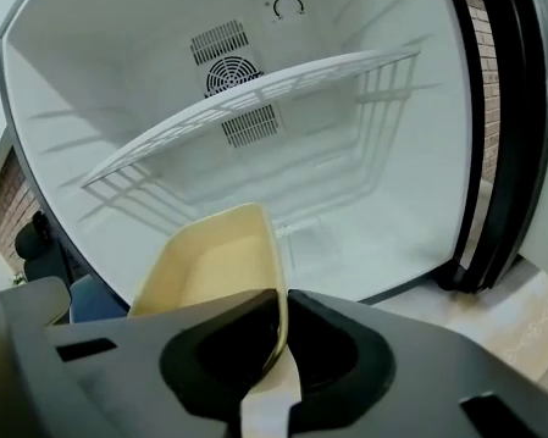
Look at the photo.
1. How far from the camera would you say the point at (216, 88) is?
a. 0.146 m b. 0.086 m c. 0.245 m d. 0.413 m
c
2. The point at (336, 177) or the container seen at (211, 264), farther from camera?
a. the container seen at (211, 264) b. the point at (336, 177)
b
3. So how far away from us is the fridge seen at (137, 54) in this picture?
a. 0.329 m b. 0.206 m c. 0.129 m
b
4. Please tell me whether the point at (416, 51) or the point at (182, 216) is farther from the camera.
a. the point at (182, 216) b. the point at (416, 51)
a
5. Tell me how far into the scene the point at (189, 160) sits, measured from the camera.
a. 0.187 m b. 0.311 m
b
